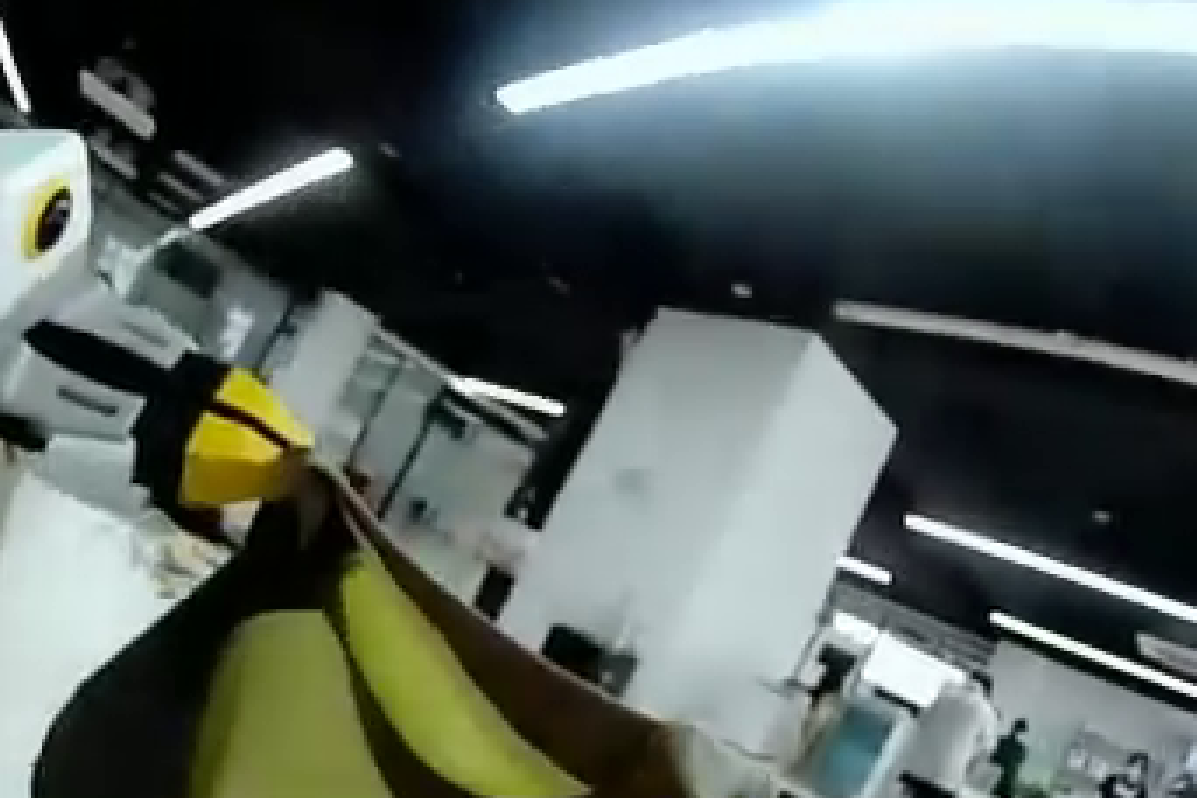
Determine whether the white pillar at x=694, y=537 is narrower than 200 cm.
yep
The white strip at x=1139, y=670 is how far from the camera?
roughly 529 cm
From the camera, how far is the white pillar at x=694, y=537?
roughly 323 cm
